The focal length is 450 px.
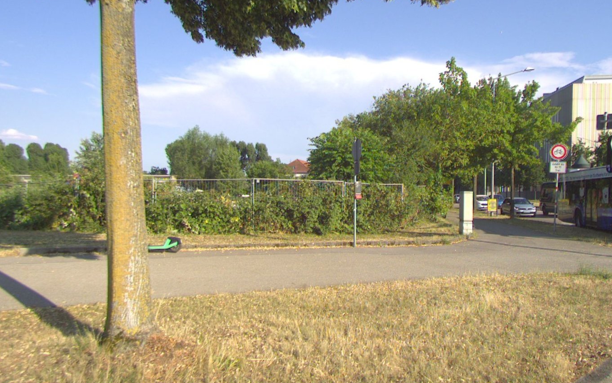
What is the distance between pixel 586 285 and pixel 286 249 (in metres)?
6.17

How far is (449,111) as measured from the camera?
78.1 ft

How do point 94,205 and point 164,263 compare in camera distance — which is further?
point 94,205

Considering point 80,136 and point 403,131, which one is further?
point 80,136

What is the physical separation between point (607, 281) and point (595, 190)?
47.6ft

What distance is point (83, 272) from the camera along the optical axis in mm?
7295

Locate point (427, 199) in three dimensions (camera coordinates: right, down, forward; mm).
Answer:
(7154, 433, 26004)

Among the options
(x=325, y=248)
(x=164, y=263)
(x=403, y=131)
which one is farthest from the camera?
(x=403, y=131)

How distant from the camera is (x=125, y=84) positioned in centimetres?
371

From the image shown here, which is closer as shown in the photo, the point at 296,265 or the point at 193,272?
the point at 193,272

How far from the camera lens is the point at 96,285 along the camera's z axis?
6.61 meters

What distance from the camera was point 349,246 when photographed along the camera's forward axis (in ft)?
37.6

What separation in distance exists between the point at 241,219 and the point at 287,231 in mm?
1696

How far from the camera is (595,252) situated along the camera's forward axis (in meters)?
11.8

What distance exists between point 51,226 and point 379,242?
12878 mm

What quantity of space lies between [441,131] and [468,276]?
1663 centimetres

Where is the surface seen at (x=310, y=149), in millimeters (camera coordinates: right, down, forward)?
(220, -1818, 19982)

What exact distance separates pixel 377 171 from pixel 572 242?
26.6 feet

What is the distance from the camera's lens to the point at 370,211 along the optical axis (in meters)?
17.8

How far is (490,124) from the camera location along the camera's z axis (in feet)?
72.7

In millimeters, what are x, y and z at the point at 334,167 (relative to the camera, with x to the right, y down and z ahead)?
(1256, -1007, 19320)

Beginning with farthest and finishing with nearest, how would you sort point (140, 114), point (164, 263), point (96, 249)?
point (96, 249) > point (164, 263) > point (140, 114)

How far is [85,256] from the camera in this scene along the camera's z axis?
8864 millimetres
